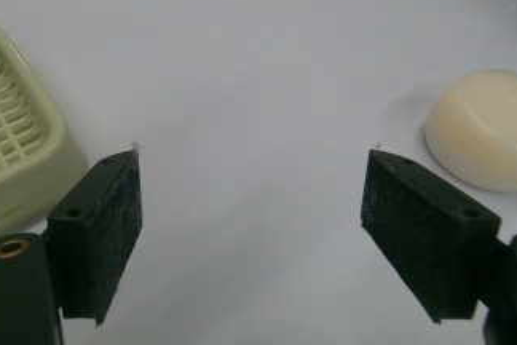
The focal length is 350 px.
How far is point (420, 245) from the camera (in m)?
0.077
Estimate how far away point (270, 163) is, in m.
0.189
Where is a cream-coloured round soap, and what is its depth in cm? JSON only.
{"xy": [489, 125], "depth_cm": 16.8}
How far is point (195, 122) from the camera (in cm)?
20.5
